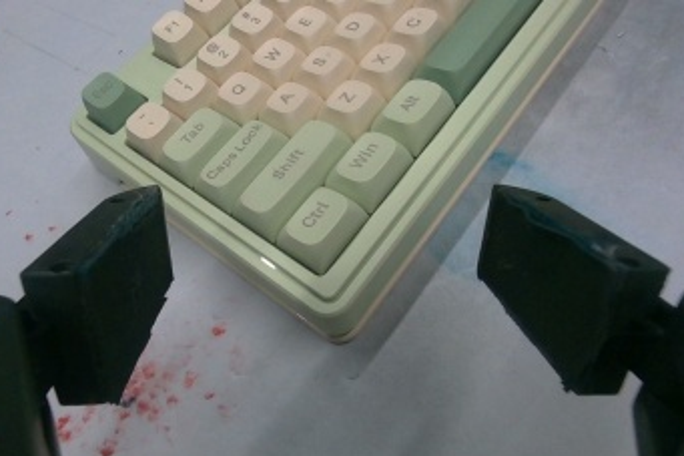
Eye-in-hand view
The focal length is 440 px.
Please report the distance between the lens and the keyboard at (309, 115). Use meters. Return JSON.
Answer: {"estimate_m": 0.145}
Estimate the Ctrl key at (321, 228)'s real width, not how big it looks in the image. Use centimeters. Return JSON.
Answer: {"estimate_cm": 2.3}
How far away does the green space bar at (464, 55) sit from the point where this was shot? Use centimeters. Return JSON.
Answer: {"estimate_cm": 13.6}
